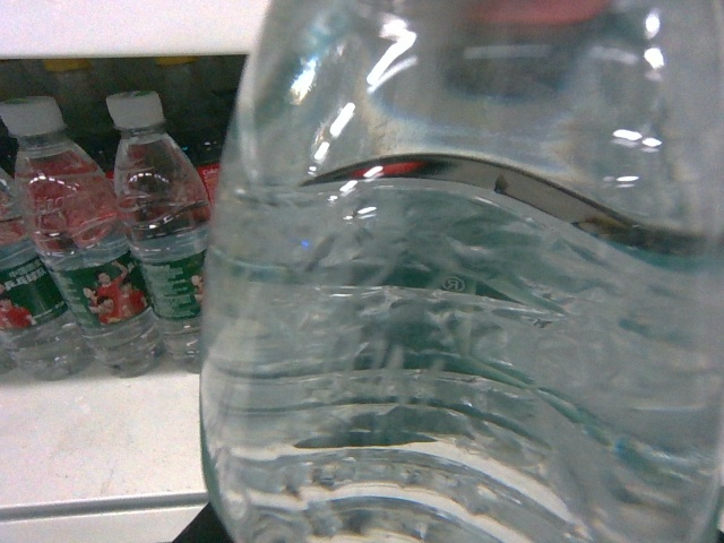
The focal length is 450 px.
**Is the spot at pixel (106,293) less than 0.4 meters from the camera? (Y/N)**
Y

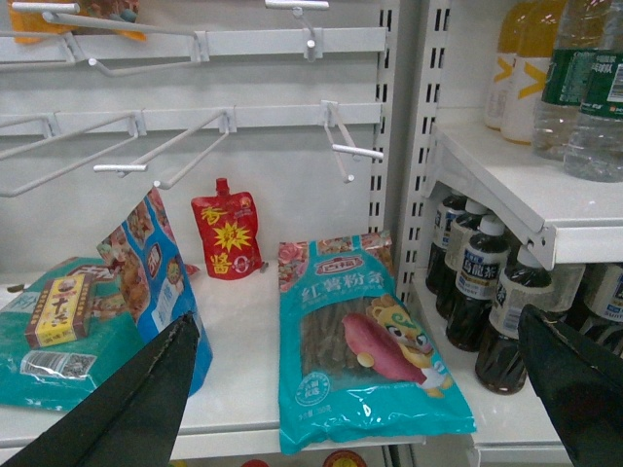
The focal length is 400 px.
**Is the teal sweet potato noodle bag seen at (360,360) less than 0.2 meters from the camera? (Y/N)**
N

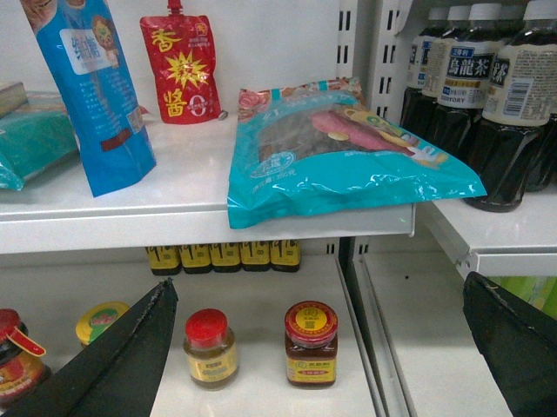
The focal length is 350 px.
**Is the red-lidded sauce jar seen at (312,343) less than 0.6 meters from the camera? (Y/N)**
Y

